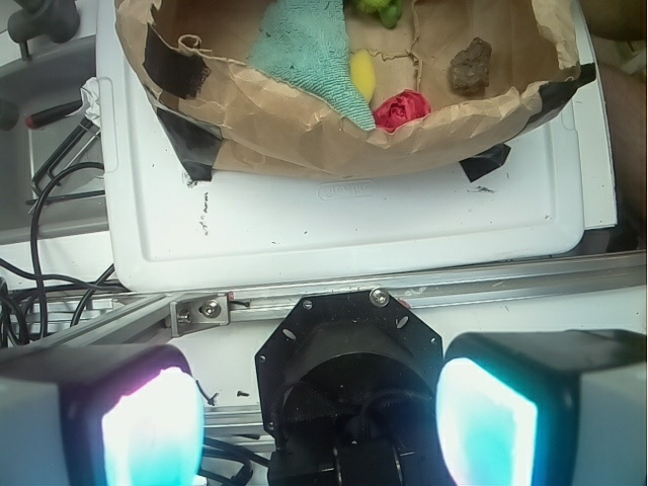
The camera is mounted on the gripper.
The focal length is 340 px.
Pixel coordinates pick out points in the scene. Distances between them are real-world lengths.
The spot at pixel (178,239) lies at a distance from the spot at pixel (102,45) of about 197 millimetres.
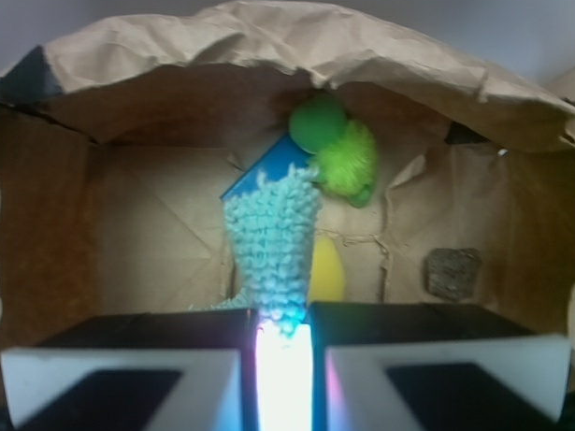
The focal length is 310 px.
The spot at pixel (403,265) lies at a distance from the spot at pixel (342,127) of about 98 millimetres.
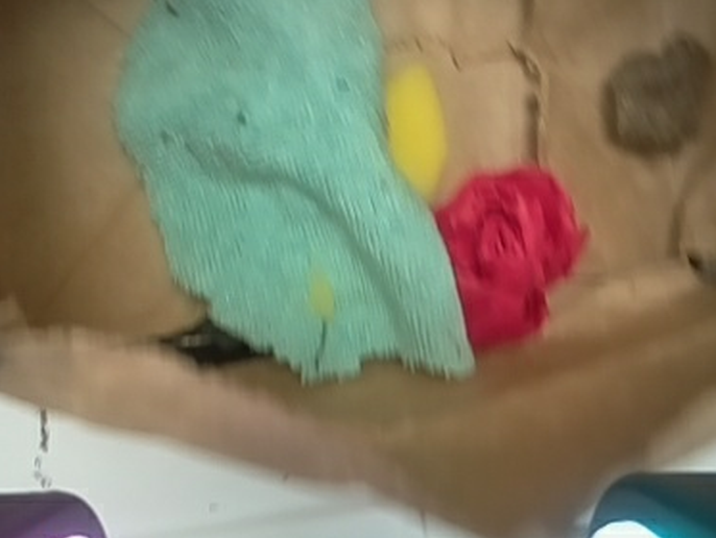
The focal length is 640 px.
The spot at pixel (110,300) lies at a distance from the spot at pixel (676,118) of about 198 millimetres.
